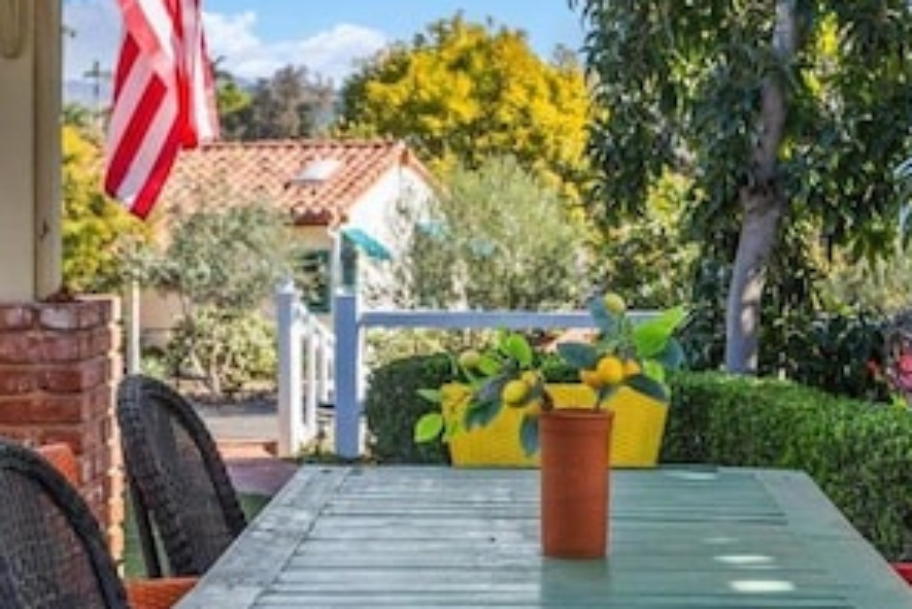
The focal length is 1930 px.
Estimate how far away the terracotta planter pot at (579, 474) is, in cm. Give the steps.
Edge pixels: (575, 406), (575, 561)
True size ≈ 22.6 cm
Size in pixels = 561 - 406 = 155 px
Distance = focal length * true size / size in pixels = 1930 * 22.6 / 155 = 281.4 cm
